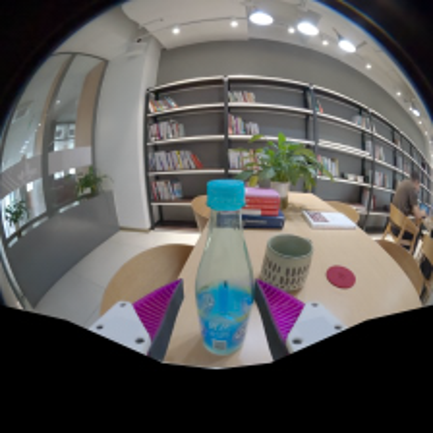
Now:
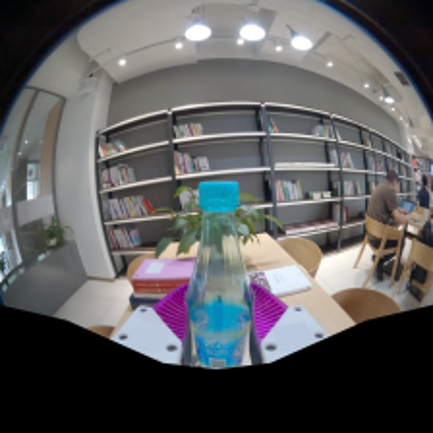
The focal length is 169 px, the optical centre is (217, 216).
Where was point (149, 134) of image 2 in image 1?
[202, 96]
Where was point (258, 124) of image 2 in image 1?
[305, 103]
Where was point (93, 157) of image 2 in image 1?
[142, 111]
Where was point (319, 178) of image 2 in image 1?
[355, 163]
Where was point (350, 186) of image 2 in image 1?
[380, 177]
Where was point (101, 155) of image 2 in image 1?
[151, 110]
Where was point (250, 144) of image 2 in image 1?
[297, 118]
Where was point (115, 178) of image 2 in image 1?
[164, 132]
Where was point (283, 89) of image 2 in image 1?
[328, 77]
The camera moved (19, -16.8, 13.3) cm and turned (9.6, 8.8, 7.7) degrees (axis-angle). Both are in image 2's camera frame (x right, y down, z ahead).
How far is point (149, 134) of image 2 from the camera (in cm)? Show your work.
Match in image 1: (202, 96)
Lens distortion: too large to triangulate
Estimated depth ≈ 191.4 cm
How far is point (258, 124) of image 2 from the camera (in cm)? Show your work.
Match in image 1: (305, 103)
Lens distortion: too large to triangulate
Estimated depth ≈ 191.3 cm
